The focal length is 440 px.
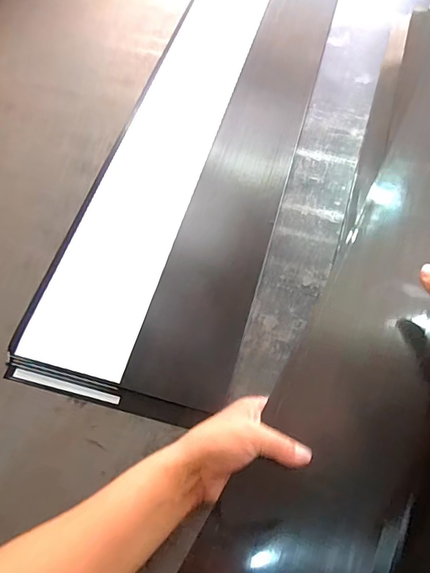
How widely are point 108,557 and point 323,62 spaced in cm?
70.3

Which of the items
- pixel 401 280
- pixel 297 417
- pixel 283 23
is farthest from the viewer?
pixel 283 23

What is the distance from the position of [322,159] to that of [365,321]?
0.864 feet

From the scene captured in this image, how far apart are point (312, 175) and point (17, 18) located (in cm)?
56.4

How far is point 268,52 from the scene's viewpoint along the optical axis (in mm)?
699

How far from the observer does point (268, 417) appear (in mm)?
399

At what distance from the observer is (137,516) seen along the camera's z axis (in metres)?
0.322

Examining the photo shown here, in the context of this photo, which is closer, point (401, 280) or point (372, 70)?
point (401, 280)

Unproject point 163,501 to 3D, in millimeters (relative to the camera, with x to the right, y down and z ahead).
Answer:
(-39, 164, 333)

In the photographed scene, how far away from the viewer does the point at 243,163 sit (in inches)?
23.35

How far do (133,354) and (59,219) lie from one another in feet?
0.718

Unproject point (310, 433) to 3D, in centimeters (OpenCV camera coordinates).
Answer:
(8.7, 13.4, 39.7)

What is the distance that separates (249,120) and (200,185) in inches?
5.36

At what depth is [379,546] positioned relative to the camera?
1.151 ft

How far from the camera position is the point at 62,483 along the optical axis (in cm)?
42.2

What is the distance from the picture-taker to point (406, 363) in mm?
409

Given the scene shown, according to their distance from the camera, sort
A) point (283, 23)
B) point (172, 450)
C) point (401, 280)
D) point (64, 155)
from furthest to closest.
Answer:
point (283, 23) > point (64, 155) > point (401, 280) > point (172, 450)

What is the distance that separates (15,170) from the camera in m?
0.608

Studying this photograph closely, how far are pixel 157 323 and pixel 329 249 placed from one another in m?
0.224

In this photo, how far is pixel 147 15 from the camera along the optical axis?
2.495 ft

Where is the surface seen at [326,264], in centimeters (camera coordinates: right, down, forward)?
(13.4, -2.6, 52.4)

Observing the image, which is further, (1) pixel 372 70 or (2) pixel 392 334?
(1) pixel 372 70

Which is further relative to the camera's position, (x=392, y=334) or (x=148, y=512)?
(x=392, y=334)
